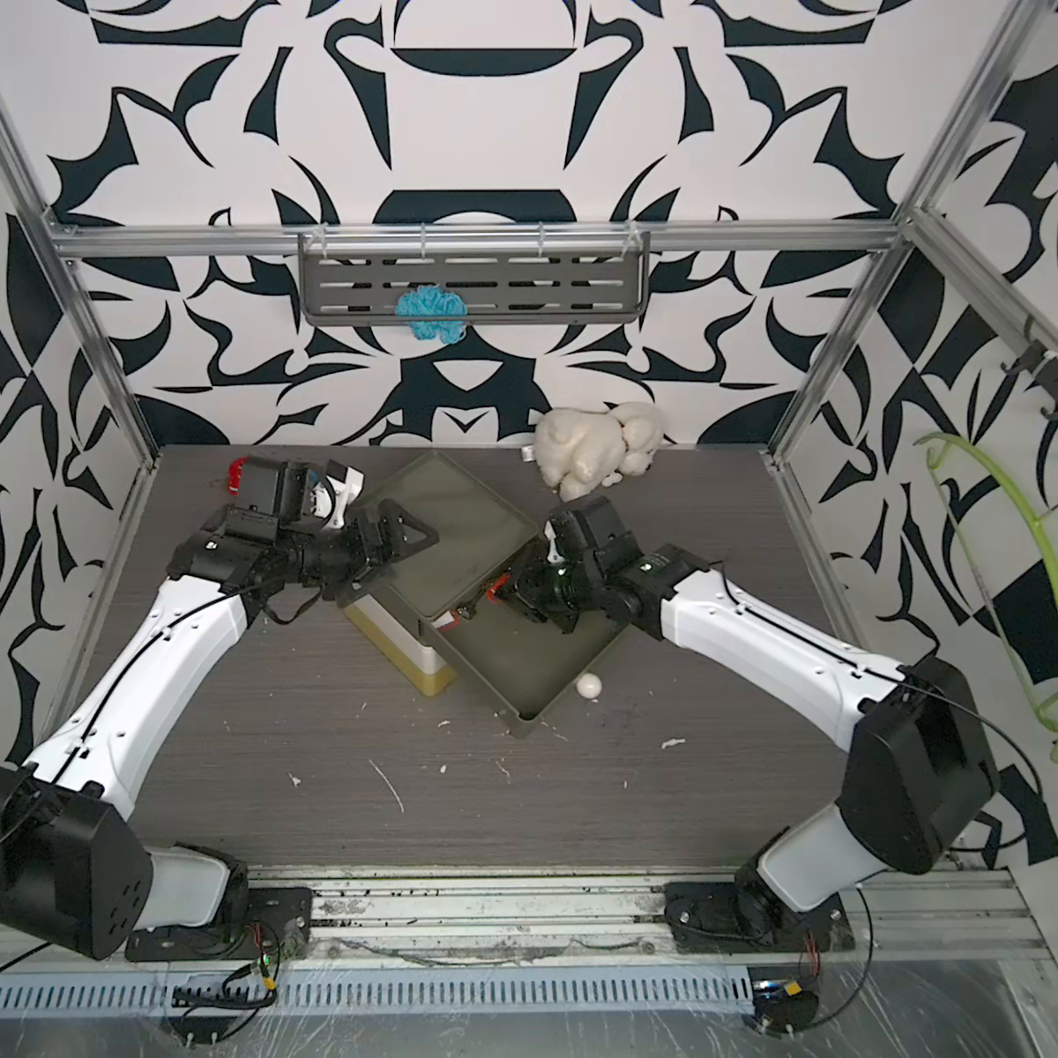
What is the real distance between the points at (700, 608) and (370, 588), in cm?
35.8
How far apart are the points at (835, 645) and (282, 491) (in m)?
0.47
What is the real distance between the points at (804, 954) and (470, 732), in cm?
43.5
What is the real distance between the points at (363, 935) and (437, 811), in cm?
15.6
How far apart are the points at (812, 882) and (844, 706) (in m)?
0.24
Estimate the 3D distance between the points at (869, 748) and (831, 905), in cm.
45.9
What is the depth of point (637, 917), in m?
0.77
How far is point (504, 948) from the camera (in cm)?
73.6
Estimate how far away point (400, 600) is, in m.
0.78
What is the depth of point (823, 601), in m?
1.04
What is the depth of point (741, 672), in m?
0.55
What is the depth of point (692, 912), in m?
0.75
